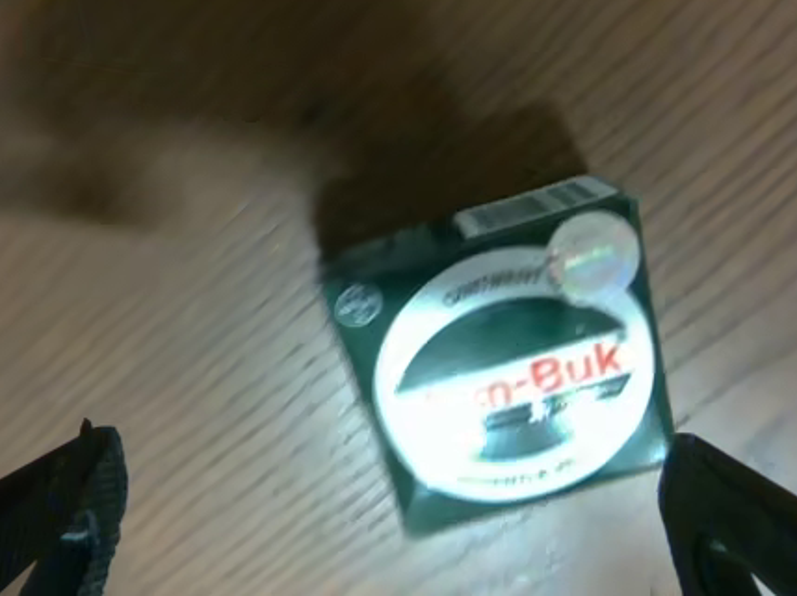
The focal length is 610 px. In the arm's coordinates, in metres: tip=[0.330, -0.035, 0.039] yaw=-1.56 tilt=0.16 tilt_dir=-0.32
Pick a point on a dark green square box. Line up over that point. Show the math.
Dark green square box: pixel (500, 359)
Where the gripper would land: (385, 403)
Error right in the picture ≈ 0.022 m
Error up in the picture ≈ 0.010 m
Picture right, in the arm's axes = (cos(yaw), sin(yaw)) = (cos(-1.56), sin(-1.56)) = (0.011, -1.000)
Picture up, in the arm's axes = (-sin(yaw), cos(yaw)) = (1.000, 0.011)
Move = error right × picture right + error up × picture up = 0.022 × (0.011, -1.000) + 0.010 × (1.000, 0.011) = (0.010, -0.022) m
Target = tip + move = (0.330, -0.035) + (0.010, -0.022) = (0.340, -0.057) m
Distance to move = √(0.010² + (-0.022)²) = 0.024 m
Lined up to begin with (within 0.02 m)? 0.024 ≥ 0.02, so no
